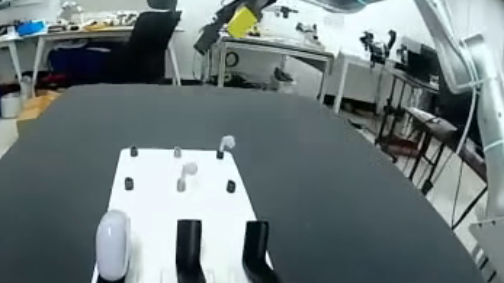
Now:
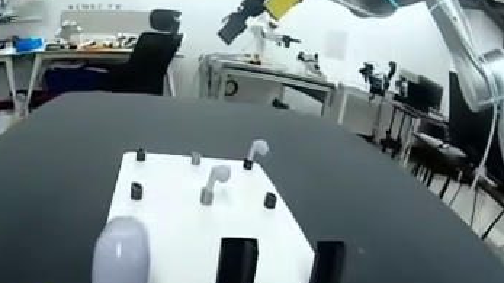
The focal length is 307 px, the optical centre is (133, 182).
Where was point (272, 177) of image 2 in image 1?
[239, 165]
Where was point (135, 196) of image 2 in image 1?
[128, 187]
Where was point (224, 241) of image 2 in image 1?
[179, 222]
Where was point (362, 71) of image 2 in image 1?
[362, 40]
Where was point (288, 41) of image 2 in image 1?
[286, 12]
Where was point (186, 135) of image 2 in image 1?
[174, 128]
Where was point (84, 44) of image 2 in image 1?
[86, 23]
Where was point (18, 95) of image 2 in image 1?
[23, 77]
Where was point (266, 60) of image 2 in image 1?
[265, 31]
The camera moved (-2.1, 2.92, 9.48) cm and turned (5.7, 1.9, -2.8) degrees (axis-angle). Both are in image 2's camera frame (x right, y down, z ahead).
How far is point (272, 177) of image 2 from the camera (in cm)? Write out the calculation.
Match in image 1: (239, 165)
Lens distortion: too large to triangulate
Estimated depth ≈ 32.8 cm
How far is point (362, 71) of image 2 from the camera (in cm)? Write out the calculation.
Match in image 1: (362, 40)
Lens distortion: too large to triangulate
Estimated depth ≈ 230.4 cm
